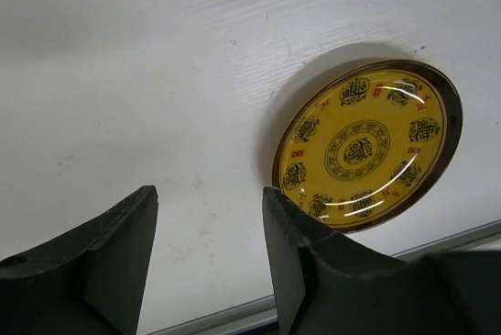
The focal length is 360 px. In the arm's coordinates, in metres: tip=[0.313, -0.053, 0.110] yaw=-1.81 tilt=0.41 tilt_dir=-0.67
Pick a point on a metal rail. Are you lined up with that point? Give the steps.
Metal rail: at (201, 329)
Where the gripper would land: (184, 104)
Gap right in the image ≈ 0.004 m
Gap up in the image ≈ -0.249 m
Image right, in the arm's axes = (cos(yaw), sin(yaw)) = (cos(-1.81), sin(-1.81)) = (-0.237, -0.972)
Image up, in the arm's axes = (-sin(yaw), cos(yaw)) = (0.972, -0.237)
Move = gap right * image right + gap up * image up = 0.004 * (-0.237, -0.972) + (-0.249) * (0.972, -0.237) = (-0.243, 0.055) m
Target = tip + move = (0.313, -0.053) + (-0.243, 0.055) = (0.070, 0.002) m
Length of the move = sqrt((-0.243)^2 + 0.055^2) = 0.249 m
Lined up (within 0.02 m)? 0.249 >= 0.02, so no
